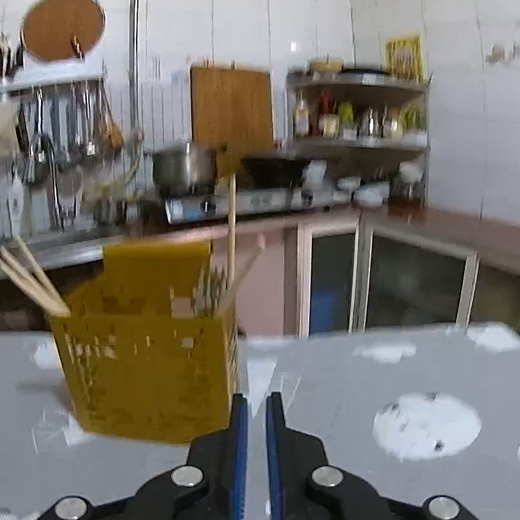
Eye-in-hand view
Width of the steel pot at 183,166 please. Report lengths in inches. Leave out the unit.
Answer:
9.5
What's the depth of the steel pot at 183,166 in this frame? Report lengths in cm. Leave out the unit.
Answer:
125.7
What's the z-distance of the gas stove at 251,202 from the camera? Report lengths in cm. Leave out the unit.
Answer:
130.5
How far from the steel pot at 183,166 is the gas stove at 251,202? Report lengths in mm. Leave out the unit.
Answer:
274
